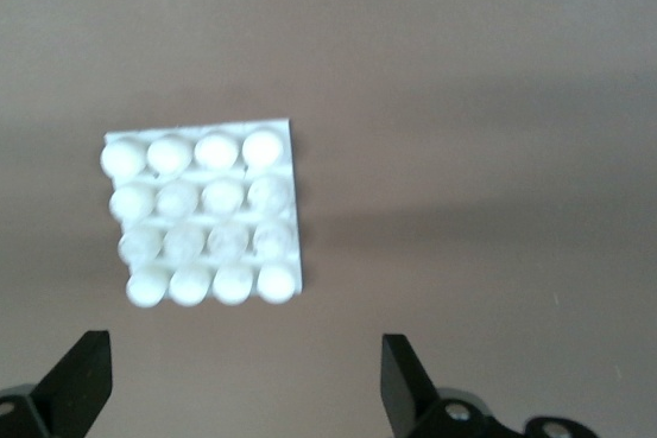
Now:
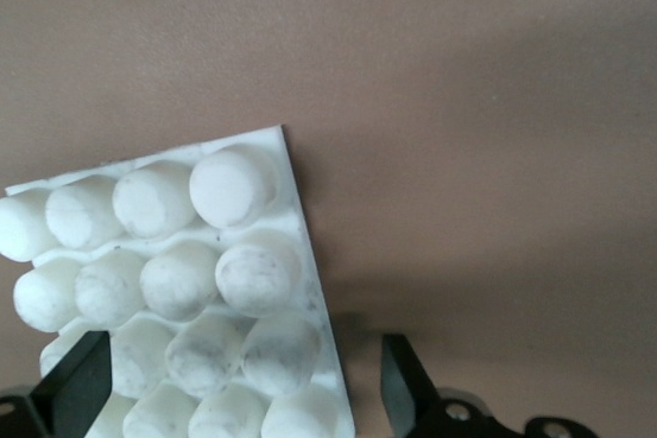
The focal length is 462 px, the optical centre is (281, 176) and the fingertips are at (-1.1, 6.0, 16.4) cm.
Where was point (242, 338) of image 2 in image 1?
[248, 234]
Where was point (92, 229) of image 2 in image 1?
[179, 164]
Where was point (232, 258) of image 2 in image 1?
[260, 184]
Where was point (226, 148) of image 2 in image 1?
[264, 128]
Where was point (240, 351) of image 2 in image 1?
[250, 239]
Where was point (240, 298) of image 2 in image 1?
[261, 206]
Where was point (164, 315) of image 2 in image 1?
[215, 214]
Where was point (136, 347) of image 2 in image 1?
[191, 234]
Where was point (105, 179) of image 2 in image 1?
[182, 137]
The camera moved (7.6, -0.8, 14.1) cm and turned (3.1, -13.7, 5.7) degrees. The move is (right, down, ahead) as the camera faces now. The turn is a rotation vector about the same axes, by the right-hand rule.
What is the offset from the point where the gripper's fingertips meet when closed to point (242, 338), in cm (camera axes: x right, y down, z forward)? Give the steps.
Match in image 1: (248, 234)
Lens distortion: small
With the camera's turn undone = (248, 234) rotated by (-3.1, 13.7, -5.7) degrees = (367, 258)
Parallax in x = 367 - 242 = 125 px
Pixels from centre = 367 - 281 = 86 px
Depth = (focal length * move right - pixels from centre * move ahead) / parallax = (462 * 7.6 - 86 * 14.1) / 125 = (3511.2 - 1212.6) / 125 = 2298.6 / 125 = 18.4 cm
Right of the camera = (x - centre x) * depth / focal length = (242 - 281) * 18.4 / 462 = -1.6 cm
Down from the camera = (y - centre y) * depth / focal length = (338 - 176) * 18.4 / 462 = 6.5 cm
From the fingertips = (right, down, depth) - fingertips = (-1.6, 6.5, 18.4) - (-1.1, 6.0, 16.4) = (-0.5, 0.5, 2.0) cm
Would the fingertips close on that exact spot? no
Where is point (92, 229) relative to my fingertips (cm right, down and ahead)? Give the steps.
Match in image 1: (179, 164)
Lens distortion: small
With the camera's turn undone = (179, 164) rotated by (-3.1, 13.7, -5.7) degrees = (291, 194)
Parallax in x = 291 - 92 = 199 px
Pixels from centre = 291 - 281 = 10 px
Depth = (focal length * move right - pixels from centre * move ahead) / parallax = (462 * 7.6 - 10 * 14.1) / 199 = (3511.2 - 141) / 199 = 3370.2 / 199 = 16.9 cm
Right of the camera = (x - centre x) * depth / focal length = (92 - 281) * 16.9 / 462 = -6.9 cm
Down from the camera = (y - centre y) * depth / focal length = (229 - 176) * 16.9 / 462 = 1.9 cm
From the fingertips = (right, down, depth) - fingertips = (-6.9, 1.9, 16.9) - (-1.1, 6.0, 16.4) = (-5.8, -4.1, 0.5) cm
Would the fingertips close on that exact spot? no
